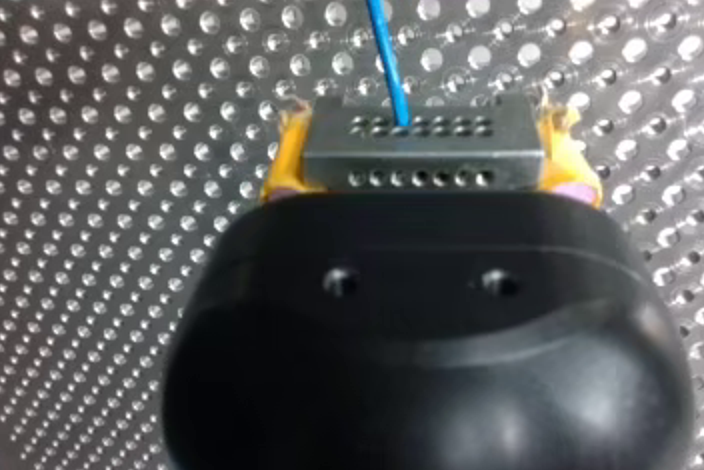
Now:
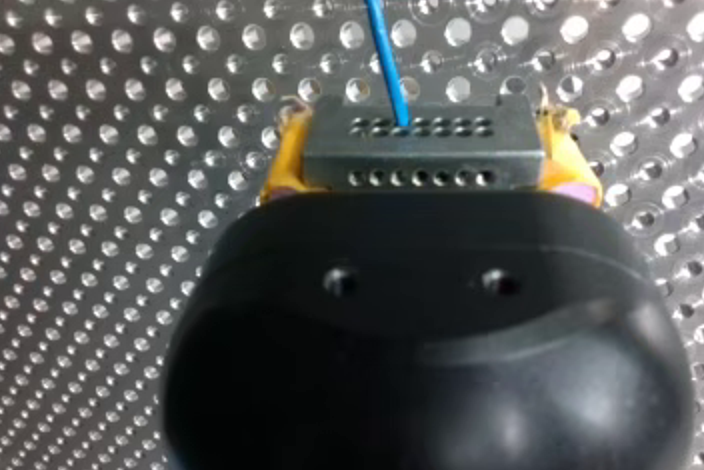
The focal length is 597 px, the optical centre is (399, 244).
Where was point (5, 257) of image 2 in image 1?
[15, 261]
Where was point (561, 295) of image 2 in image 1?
on the gripper
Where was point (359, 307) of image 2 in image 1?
on the gripper
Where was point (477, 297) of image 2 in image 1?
on the gripper
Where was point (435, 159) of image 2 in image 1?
moved
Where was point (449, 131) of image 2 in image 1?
on the gripper
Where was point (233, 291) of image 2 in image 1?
on the gripper
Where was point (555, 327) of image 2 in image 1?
on the gripper
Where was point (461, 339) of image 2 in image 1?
on the gripper
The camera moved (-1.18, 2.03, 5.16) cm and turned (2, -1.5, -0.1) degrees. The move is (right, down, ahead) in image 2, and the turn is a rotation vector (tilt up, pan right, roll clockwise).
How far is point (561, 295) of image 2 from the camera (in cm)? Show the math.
In image 1: it moves with the camera, so can't triangulate
Estimated depth ≈ 7.3 cm
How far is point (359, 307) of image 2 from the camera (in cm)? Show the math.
In image 1: it moves with the camera, so can't triangulate
Estimated depth ≈ 7.2 cm
